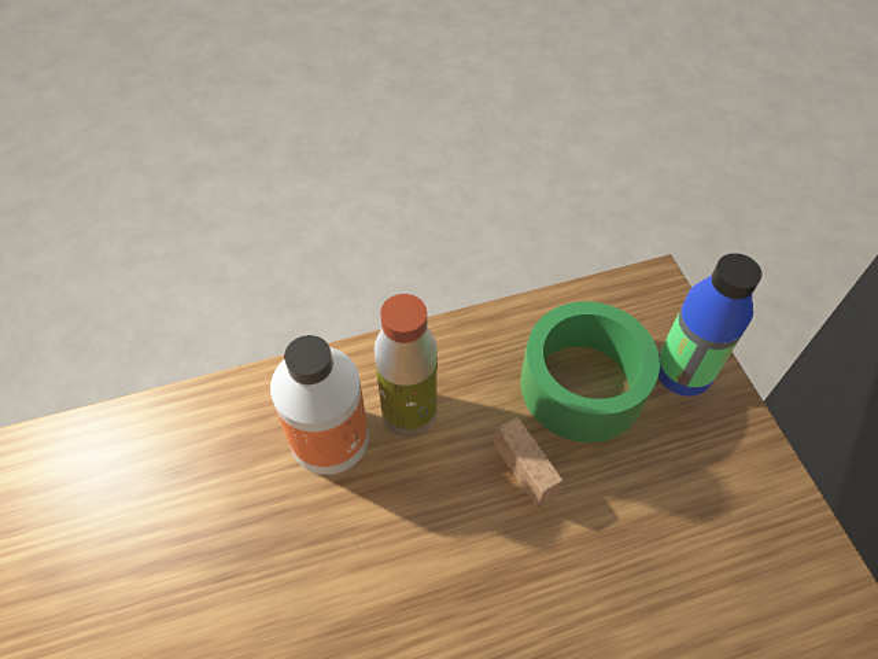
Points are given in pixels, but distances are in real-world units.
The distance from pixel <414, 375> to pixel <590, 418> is 14 centimeters.
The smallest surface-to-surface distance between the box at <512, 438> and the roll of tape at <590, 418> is 2 centimeters.
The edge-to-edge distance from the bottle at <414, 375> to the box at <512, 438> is 5 centimeters.
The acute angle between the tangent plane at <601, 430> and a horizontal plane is 90°.
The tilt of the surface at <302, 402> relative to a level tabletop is 55°.
